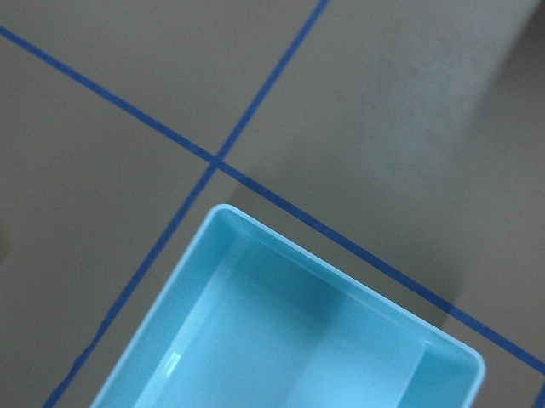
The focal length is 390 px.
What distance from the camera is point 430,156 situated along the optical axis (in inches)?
17.36

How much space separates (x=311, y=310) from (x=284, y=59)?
29.5 cm

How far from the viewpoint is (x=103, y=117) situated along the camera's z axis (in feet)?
1.550

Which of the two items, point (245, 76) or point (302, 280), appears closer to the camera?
point (302, 280)

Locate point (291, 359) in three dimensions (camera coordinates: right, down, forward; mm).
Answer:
(20, 162, 406)

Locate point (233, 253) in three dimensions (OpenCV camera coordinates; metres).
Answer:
(-0.043, 0.056, 0.430)

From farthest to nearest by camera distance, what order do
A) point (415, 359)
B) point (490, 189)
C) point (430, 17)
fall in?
point (430, 17), point (490, 189), point (415, 359)

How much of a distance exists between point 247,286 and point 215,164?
0.469 feet

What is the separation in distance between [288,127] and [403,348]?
270mm

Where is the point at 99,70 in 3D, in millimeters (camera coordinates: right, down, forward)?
(-214, -163, 485)

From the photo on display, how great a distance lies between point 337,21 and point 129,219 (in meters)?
0.342

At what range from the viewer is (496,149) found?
43.8cm

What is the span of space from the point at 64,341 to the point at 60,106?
27.5 centimetres

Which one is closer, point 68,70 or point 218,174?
point 218,174

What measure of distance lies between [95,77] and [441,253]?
455 millimetres

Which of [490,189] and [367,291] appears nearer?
[367,291]

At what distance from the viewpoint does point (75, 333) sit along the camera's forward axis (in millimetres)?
426

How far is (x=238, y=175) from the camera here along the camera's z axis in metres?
0.449

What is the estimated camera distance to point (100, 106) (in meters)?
0.475

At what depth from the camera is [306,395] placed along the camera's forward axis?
0.398 m

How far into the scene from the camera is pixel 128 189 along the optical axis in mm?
454

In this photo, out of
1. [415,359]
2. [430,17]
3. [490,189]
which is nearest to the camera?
[415,359]

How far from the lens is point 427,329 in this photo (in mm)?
317
